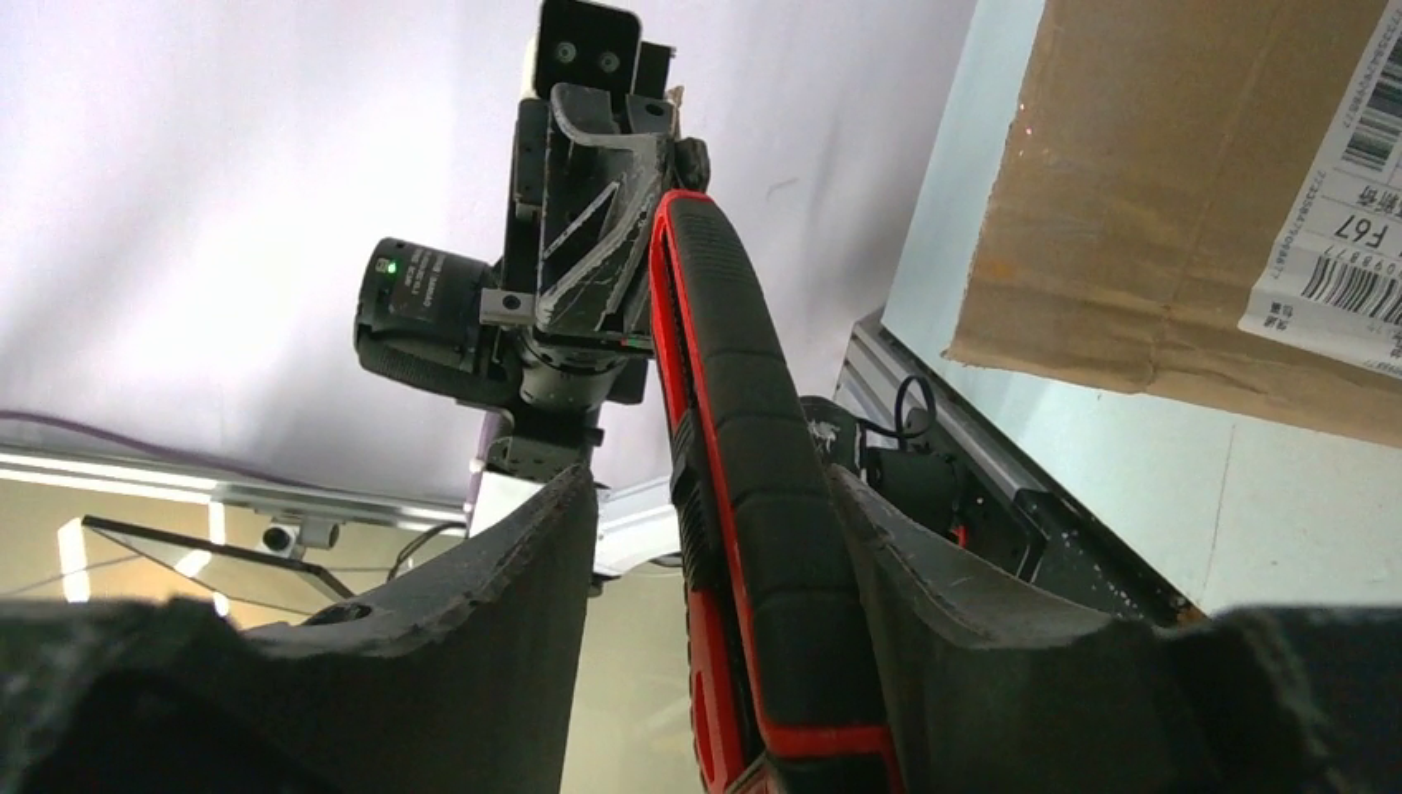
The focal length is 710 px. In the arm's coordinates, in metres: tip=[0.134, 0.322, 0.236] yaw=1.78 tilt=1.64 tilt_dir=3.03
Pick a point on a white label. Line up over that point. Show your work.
White label: pixel (1326, 293)
Spot straight below the gripper: right of the image
Error right in the image ≈ 0.055 m, ignoring height (the point only appears left of the landing spot because of the viewpoint)
Error up in the image ≈ 0.043 m
Image right, in the arm's axes = (cos(yaw), sin(yaw)) = (cos(1.78), sin(1.78)) = (-0.208, 0.978)
Image up, in the arm's axes = (-sin(yaw), cos(yaw)) = (-0.978, -0.208)
Move = error right × image right + error up × image up = 0.055 × (-0.208, 0.978) + 0.043 × (-0.978, -0.208) = (-0.053, 0.045) m
Target = tip + move = (0.134, 0.322) + (-0.053, 0.045) = (0.081, 0.367) m
Distance to move = √((-0.053)² + 0.045²) = 0.070 m
Already lined up (within 0.02 m)? 0.070 ≥ 0.02, so no
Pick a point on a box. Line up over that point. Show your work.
Box: pixel (1184, 277)
Spot straight below the gripper: right of the image
Error right in the image ≈ 0.051 m, ignoring height (the point only appears left of the landing spot because of the viewpoint)
Error up in the image ≈ 0.044 m
Image right, in the arm's axes = (cos(yaw), sin(yaw)) = (cos(1.78), sin(1.78)) = (-0.208, 0.978)
Image up, in the arm's axes = (-sin(yaw), cos(yaw)) = (-0.978, -0.208)
Move = error right × image right + error up × image up = 0.051 × (-0.208, 0.978) + 0.044 × (-0.978, -0.208) = (-0.054, 0.041) m
Target = tip + move = (0.134, 0.322) + (-0.054, 0.041) = (0.080, 0.363) m
Distance to move = √((-0.054)² + 0.041²) = 0.068 m
Already lined up (within 0.02 m)? 0.068 ≥ 0.02, so no
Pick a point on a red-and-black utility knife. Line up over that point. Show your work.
Red-and-black utility knife: pixel (786, 687)
Spot straight below the gripper: right of the image
Error right in the image ≈ 0.015 m, ignoring height (the point only appears left of the landing spot because of the viewpoint)
Error up in the image ≈ -0.058 m
Image right, in the arm's axes = (cos(yaw), sin(yaw)) = (cos(1.78), sin(1.78)) = (-0.208, 0.978)
Image up, in the arm's axes = (-sin(yaw), cos(yaw)) = (-0.978, -0.208)
Move = error right × image right + error up × image up = 0.015 × (-0.208, 0.978) + (-0.058) × (-0.978, -0.208) = (0.054, 0.027) m
Target = tip + move = (0.134, 0.322) + (0.054, 0.027) = (0.188, 0.349) m
Distance to move = √(0.054² + 0.027²) = 0.060 m
Already lined up (within 0.02 m)? 0.060 ≥ 0.02, so no
